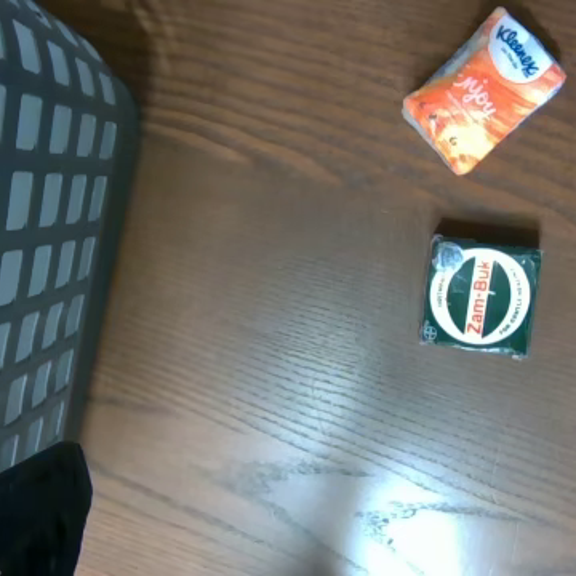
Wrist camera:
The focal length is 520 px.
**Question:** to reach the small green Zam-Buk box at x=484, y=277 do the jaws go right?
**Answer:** yes

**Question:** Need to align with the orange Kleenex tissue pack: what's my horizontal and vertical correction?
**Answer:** right: 3.4 in, up: 2.0 in

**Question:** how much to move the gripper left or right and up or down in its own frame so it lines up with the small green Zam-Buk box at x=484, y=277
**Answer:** right: 3.3 in, down: 2.0 in

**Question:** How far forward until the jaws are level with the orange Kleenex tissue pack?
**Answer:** 8.7 in

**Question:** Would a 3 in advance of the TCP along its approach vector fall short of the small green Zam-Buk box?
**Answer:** yes

